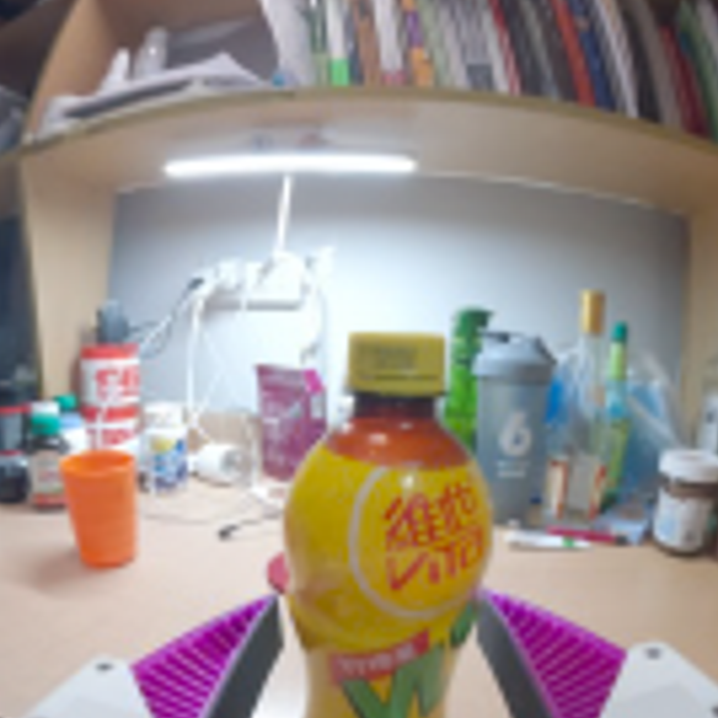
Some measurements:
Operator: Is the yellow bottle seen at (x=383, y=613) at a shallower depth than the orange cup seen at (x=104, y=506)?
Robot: Yes
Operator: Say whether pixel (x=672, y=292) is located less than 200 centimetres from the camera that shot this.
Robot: Yes
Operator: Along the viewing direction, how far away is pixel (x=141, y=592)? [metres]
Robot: About 0.316 metres.
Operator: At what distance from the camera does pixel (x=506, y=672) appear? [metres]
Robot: Estimated at 0.103 metres.
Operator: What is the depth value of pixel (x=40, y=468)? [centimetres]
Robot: Approximately 43.4 centimetres.
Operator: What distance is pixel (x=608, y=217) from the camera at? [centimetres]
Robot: Maybe 71.9 centimetres.
